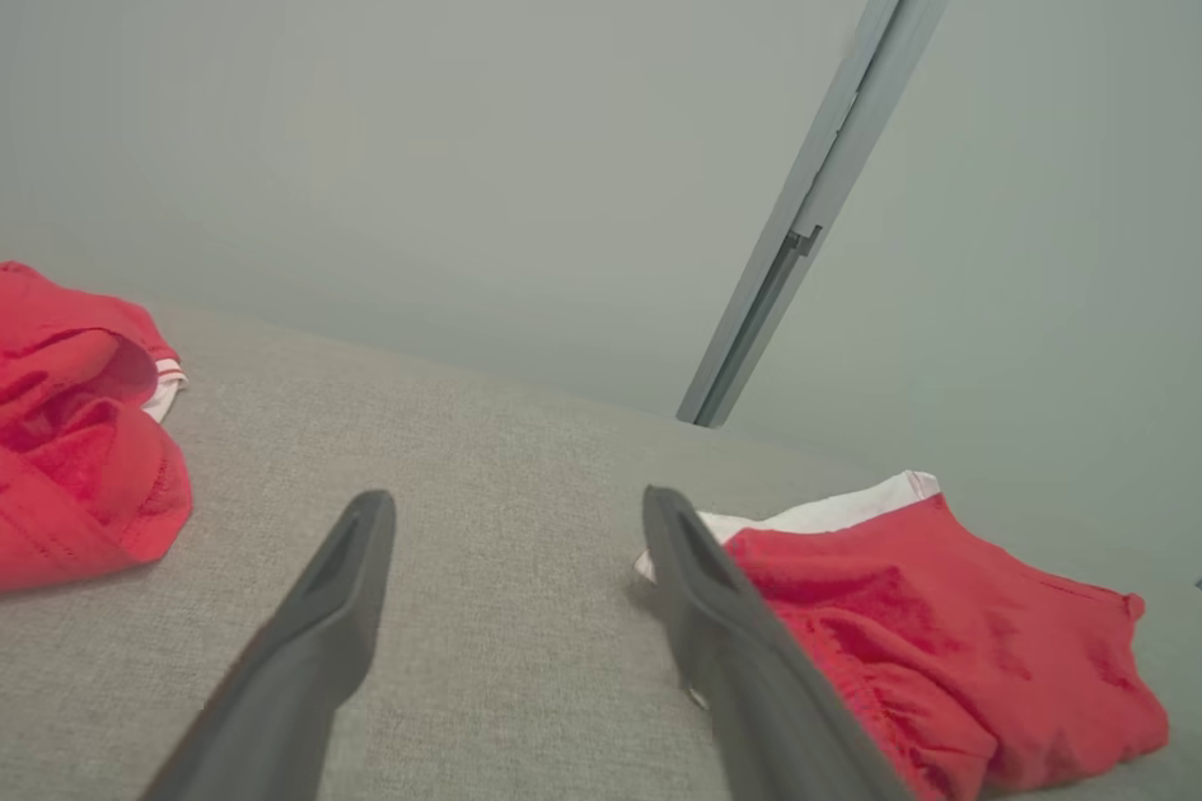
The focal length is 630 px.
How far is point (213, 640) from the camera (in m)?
0.200
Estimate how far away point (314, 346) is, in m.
0.405
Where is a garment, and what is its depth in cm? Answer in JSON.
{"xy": [972, 655], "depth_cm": 22.4}
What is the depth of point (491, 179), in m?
0.615
